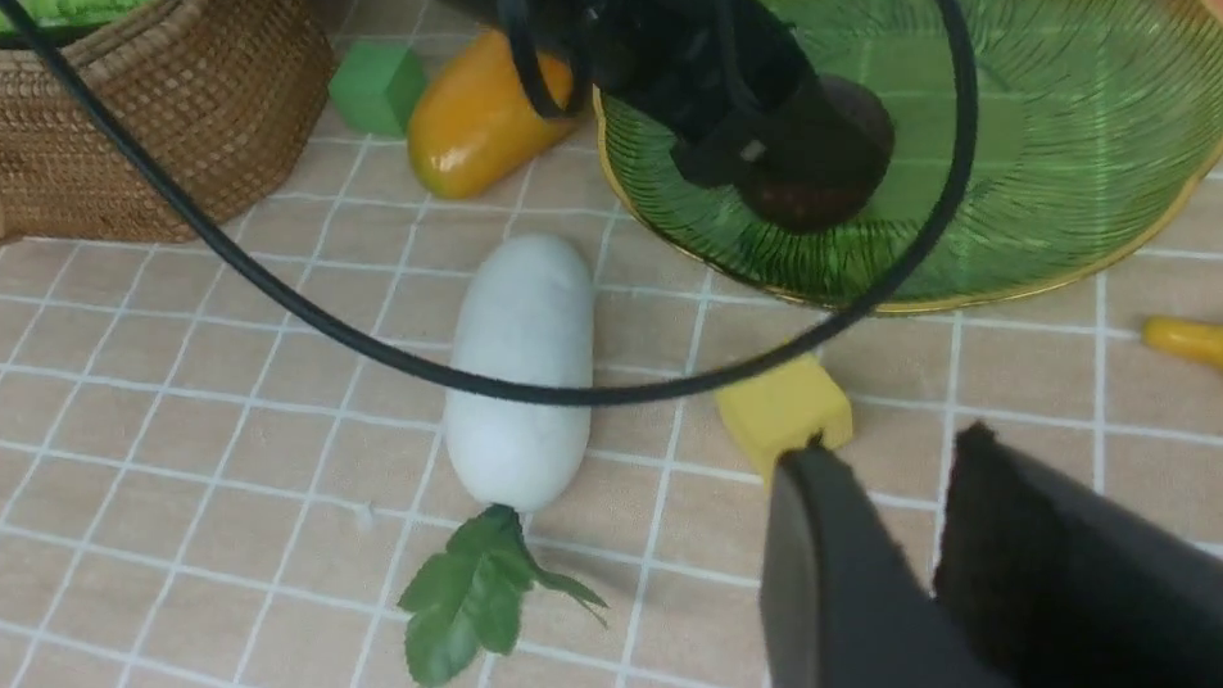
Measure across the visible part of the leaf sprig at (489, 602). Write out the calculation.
Real span ≈ 4.6 cm
Opposite edges: (455, 531), (512, 648)
Apparent span = sqrt((512 - 455)^2 + (648 - 531)^2) = 130 px
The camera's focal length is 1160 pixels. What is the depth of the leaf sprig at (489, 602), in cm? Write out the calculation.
Depth = focal length * real span / apparent span = 1160 * 4.6 / 130 = 41.0 cm
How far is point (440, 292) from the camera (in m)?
0.534
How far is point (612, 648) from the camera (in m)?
0.412
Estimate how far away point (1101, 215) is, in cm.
44.9
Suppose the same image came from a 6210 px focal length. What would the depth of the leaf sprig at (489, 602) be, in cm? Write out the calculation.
Depth = focal length * real span / apparent span = 6210 * 4.6 / 130 = 219.7 cm
